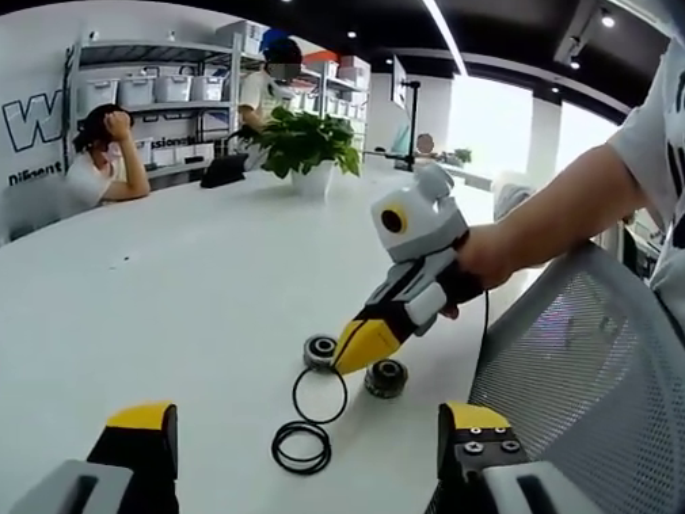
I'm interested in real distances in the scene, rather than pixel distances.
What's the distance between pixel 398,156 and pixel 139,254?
Roughly 1934 mm.
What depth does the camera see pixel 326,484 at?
Roughly 164 mm.
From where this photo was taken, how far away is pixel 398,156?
Roughly 2053 mm.
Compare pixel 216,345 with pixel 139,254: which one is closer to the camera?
Pixel 216,345.
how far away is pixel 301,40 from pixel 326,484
Roughly 4759 mm.
